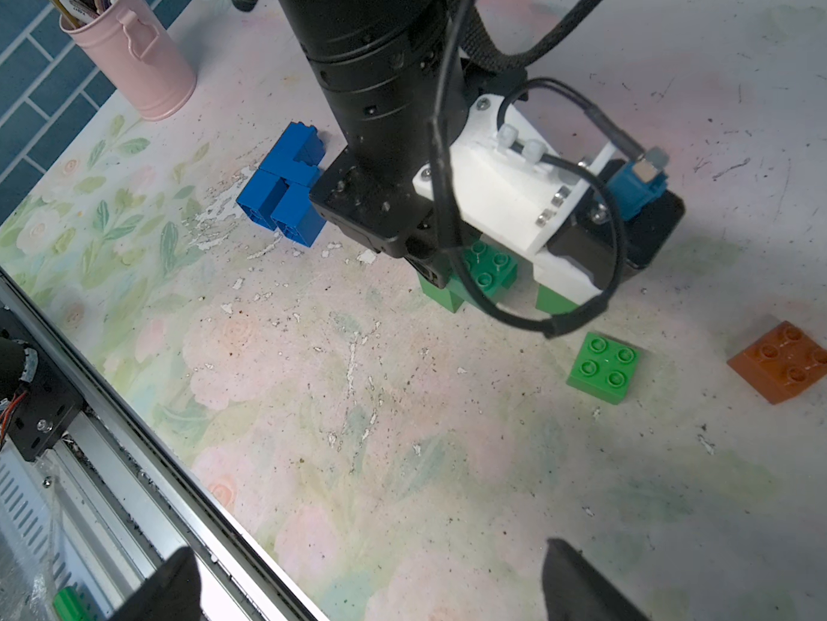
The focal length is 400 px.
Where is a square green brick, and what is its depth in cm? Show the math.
Location: (600, 374)
Endpoints: (593, 395), (615, 341)
Span in pixels = sqrt((615 - 593)^2 + (395 - 341)^2) = 58 px
Actual span: about 3.5 cm
Distance from the camera = focal length * actual span / span in pixels = 400 * 3.5 / 58 = 24.1 cm
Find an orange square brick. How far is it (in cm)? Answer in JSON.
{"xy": [784, 362], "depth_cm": 22.7}
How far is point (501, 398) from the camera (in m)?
0.283
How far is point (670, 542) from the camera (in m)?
0.228
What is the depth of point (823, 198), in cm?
26.4
